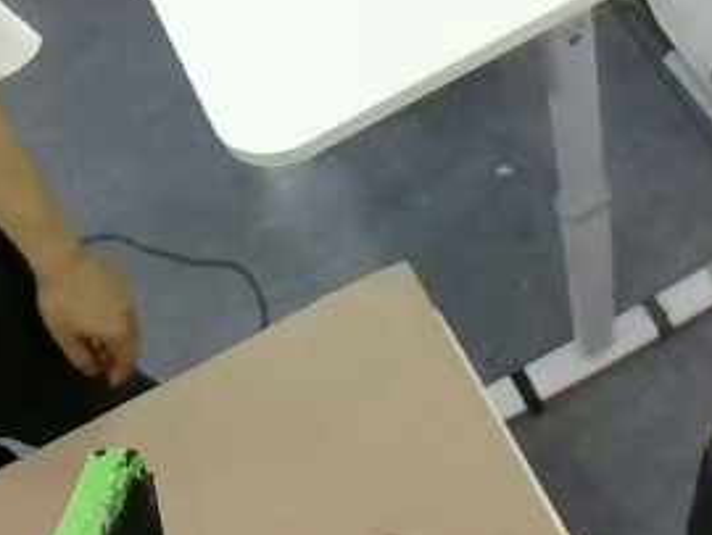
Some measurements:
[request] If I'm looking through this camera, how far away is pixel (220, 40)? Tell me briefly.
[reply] 2.0 feet.
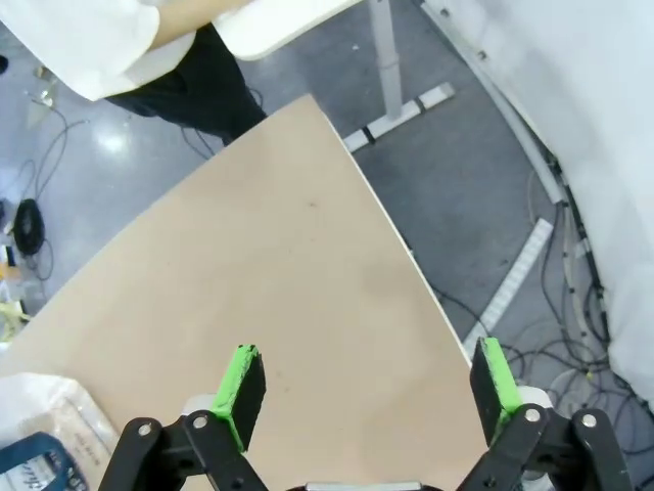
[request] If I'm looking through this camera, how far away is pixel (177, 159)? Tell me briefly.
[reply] 4.7 feet.
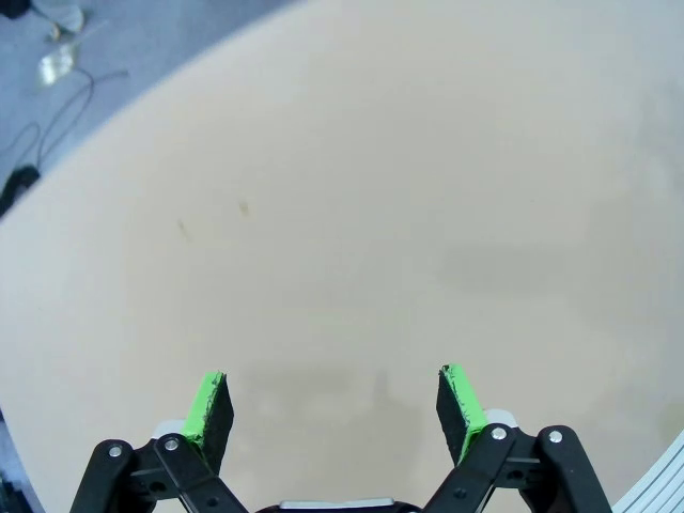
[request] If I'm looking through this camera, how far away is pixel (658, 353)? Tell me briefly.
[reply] 0.9 feet.
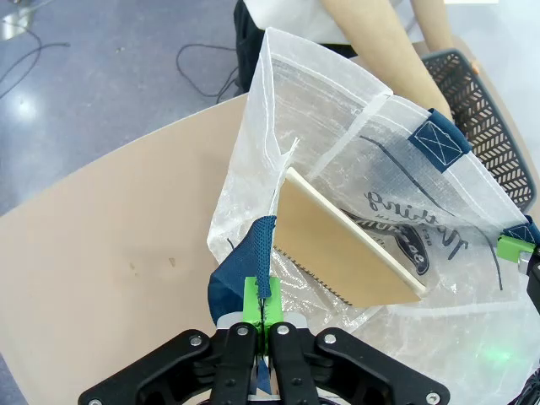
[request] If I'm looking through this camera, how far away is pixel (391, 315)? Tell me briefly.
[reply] 1.4 feet.
